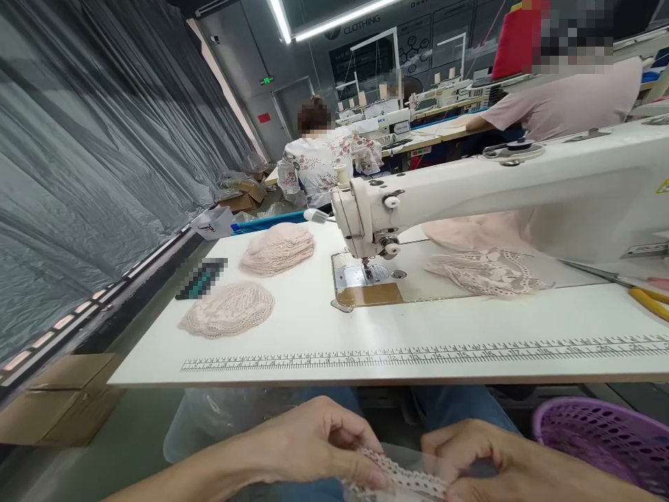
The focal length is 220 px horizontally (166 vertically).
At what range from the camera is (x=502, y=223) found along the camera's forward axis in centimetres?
46.6

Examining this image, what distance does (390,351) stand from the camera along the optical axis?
11.52 inches

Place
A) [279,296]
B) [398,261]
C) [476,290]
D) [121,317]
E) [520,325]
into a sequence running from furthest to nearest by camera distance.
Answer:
[121,317] > [398,261] > [279,296] > [476,290] > [520,325]

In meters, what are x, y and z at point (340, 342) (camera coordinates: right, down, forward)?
(0.006, 0.170, 0.312)

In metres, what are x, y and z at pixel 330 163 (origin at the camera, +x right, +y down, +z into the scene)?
(-0.025, -0.550, 1.025)

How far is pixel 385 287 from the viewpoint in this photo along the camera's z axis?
39.1 centimetres

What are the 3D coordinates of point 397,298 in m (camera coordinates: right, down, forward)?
(0.097, 0.100, 0.369)

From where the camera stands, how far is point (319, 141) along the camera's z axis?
3.379 feet

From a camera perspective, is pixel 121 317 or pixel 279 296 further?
pixel 121 317

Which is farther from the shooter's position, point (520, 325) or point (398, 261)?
point (398, 261)

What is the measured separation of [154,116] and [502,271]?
3465 mm

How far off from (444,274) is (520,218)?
0.201 meters

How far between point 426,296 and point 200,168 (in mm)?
3448

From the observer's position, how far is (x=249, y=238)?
562 mm

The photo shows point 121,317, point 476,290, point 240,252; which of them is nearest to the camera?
point 476,290

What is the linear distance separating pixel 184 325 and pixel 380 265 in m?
0.403

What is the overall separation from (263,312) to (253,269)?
0.534 ft

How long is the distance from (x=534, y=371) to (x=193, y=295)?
0.570m

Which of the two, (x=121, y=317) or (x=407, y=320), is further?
(x=121, y=317)

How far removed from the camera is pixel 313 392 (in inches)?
16.82

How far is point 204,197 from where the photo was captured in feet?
9.255

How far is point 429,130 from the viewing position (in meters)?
1.429

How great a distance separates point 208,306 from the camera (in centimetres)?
39.6
